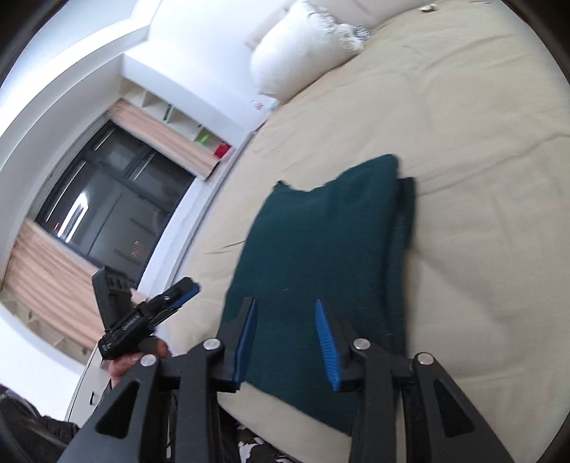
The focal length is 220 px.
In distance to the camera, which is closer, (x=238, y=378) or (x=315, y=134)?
(x=238, y=378)

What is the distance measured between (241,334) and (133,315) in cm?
22.6

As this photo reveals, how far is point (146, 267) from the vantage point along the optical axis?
1977 mm

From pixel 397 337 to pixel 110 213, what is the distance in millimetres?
2719

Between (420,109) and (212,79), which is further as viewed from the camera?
(212,79)

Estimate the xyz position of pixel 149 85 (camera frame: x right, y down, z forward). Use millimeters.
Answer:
(-1415, -1653, 1464)

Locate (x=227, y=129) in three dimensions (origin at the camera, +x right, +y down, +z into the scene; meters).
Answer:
(-0.602, -1.187, 1.951)

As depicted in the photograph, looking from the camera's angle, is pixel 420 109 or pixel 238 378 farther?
pixel 420 109

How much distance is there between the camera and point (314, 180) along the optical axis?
407mm

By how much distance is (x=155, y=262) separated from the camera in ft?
6.586

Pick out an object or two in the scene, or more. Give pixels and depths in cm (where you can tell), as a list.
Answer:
- sweater (321, 242): 23.9 cm
- dark window (107, 214)

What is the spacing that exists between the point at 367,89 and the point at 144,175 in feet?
8.328

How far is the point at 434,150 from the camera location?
0.680ft

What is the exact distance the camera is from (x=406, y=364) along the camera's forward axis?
67 millimetres

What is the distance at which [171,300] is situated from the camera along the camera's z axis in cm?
24.4

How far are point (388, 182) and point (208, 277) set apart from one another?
0.524 m

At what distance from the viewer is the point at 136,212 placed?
6.669ft

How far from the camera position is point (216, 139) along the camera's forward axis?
2.196 meters
